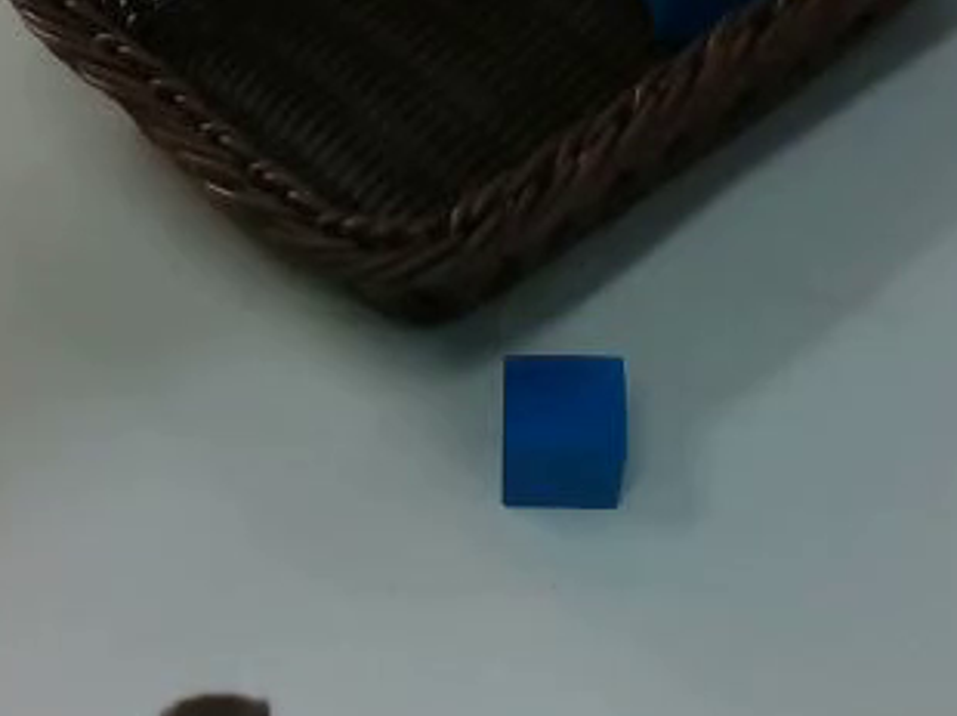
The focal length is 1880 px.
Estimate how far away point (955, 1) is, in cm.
58.1
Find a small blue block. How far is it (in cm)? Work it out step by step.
Location: (560, 399)
Edges: (564, 356), (564, 504)
Span in the image = 504 - 356 = 148 px
Physical span ≈ 3.6 cm
Distance = focal length · physical span / span in the image = 1880 · 3.6 / 148 = 45.7 cm
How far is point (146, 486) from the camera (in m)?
0.474
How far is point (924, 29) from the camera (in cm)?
57.3
